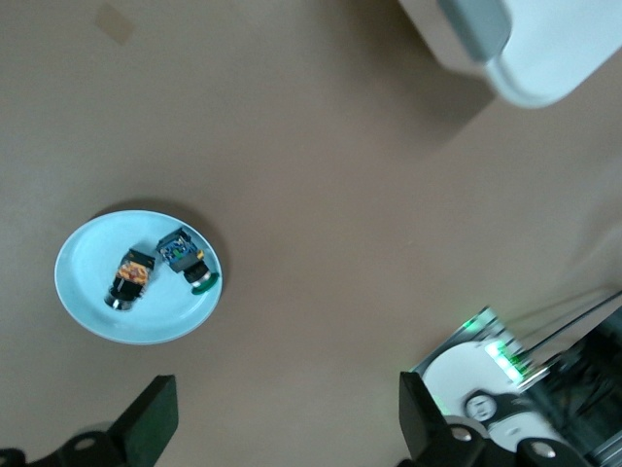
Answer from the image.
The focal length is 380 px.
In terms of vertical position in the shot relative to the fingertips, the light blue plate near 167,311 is further up.
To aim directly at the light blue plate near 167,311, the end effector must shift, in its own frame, down.
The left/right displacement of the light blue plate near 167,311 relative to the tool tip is 183 mm to the left.
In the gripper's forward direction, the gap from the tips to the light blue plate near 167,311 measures 326 mm.
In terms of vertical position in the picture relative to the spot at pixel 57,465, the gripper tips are further up.
